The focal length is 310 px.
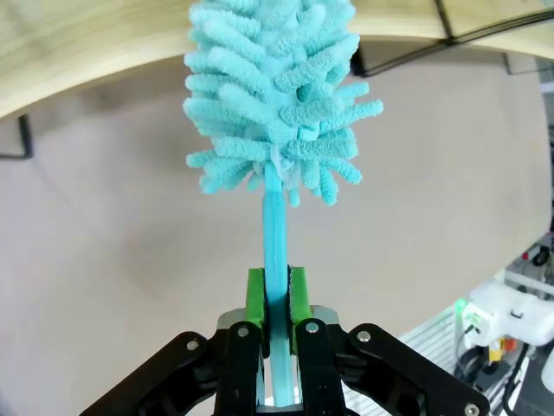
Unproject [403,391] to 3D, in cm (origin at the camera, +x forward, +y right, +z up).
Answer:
(8.2, 4.0, -5.6)

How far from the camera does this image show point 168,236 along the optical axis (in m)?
0.325

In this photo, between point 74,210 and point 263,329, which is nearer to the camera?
point 263,329

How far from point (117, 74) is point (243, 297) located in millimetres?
282

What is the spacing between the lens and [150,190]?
0.312 m

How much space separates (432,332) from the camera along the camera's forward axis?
2.246 ft

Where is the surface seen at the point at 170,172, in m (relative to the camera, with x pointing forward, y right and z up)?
(0.315, -0.113, 0.043)

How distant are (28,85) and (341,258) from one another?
1.230 ft

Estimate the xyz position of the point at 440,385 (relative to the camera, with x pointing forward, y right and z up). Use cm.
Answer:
(7.5, 4.9, -5.2)

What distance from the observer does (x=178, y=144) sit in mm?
314

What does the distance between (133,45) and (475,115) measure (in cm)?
52.4

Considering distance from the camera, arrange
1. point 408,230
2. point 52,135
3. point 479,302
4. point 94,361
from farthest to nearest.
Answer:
1. point 479,302
2. point 408,230
3. point 94,361
4. point 52,135

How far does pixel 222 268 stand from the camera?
0.349 metres

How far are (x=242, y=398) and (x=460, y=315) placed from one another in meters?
0.814

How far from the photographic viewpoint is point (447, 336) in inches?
27.80

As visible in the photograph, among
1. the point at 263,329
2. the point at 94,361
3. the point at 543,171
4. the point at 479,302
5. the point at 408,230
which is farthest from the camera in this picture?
the point at 479,302

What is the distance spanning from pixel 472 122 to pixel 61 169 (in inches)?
23.40

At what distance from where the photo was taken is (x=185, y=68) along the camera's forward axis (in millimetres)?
303

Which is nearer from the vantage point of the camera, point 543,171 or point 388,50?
point 388,50

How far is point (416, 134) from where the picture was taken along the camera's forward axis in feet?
1.346

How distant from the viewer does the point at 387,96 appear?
0.386m

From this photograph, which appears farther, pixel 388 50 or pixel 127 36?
pixel 388 50

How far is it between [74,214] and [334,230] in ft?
1.002
